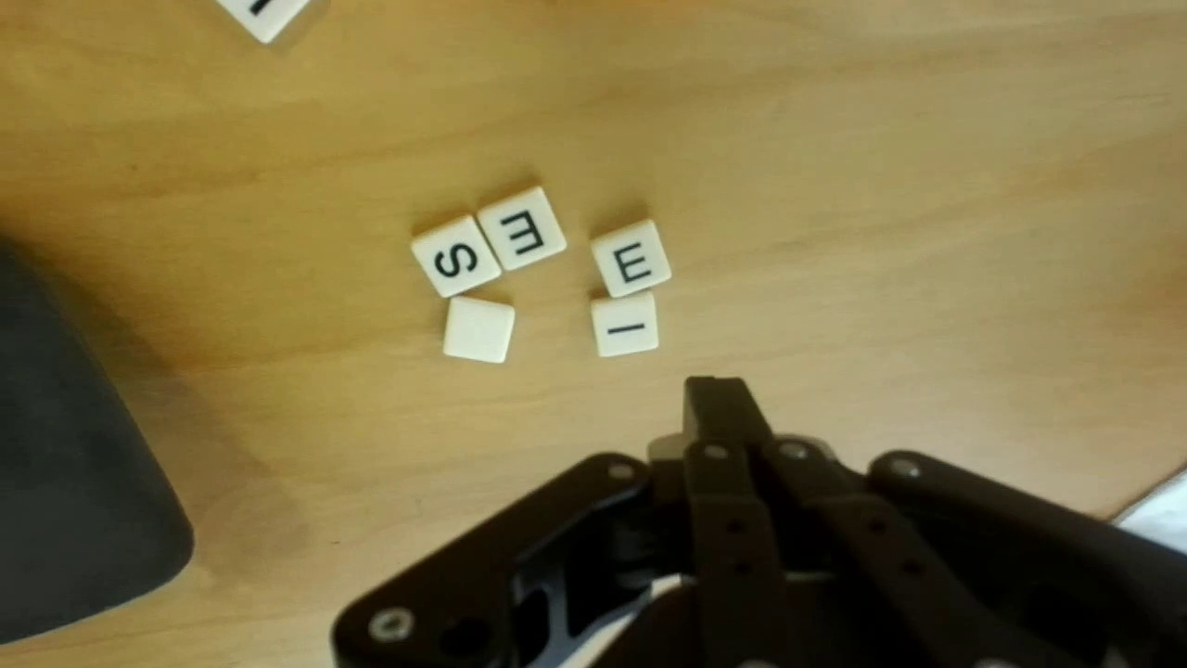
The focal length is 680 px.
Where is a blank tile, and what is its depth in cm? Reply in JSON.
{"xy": [479, 328], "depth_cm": 19.7}
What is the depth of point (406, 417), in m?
0.219
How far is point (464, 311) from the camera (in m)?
0.194
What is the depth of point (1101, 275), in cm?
21.3
